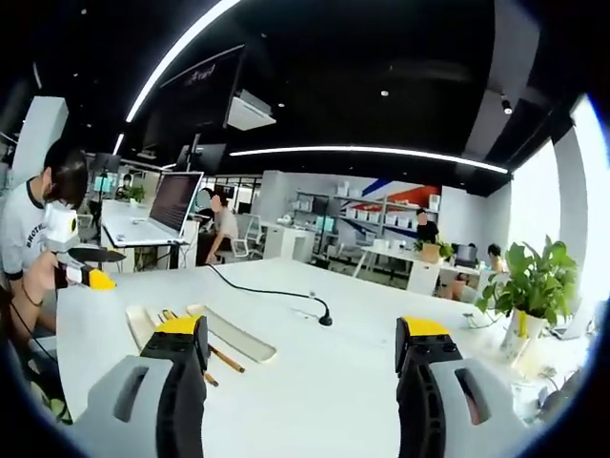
If you measured from the camera, would the surface at (350, 173) or the surface at (352, 273) be closer? surface at (352, 273)
Which is more close to camera, the surface at (306, 197) or the surface at (377, 180)? surface at (377, 180)
Can you measure the surface at (463, 272) to the surface at (398, 111) in feet? Leave out the unit. 8.4
The surface at (326, 127) is how far from the camera in feet? Leave out the unit. 11.7
